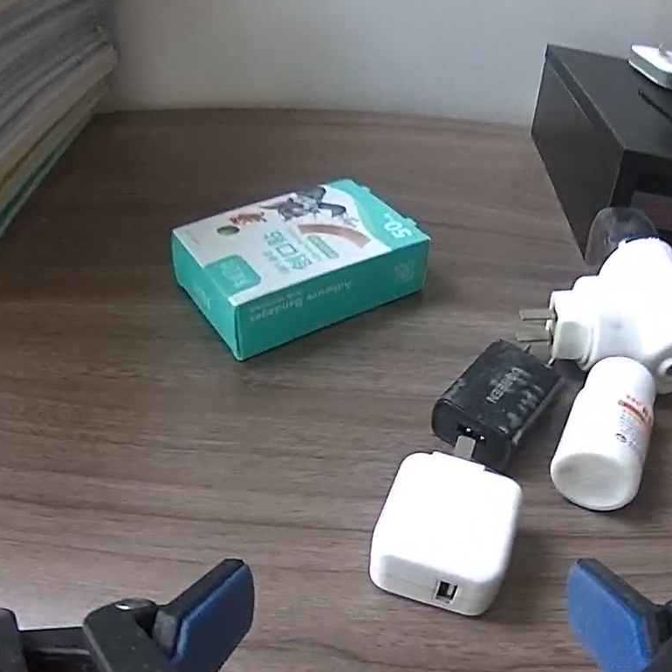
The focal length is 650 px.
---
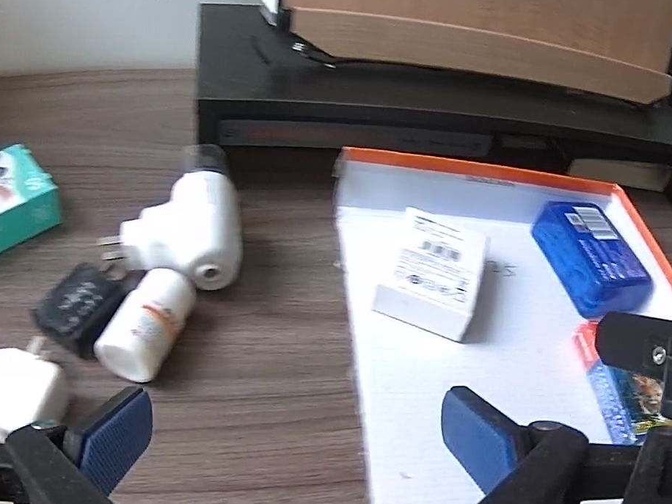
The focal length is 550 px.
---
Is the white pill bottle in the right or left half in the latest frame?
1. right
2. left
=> 2
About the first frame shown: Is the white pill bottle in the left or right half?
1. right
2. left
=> 1
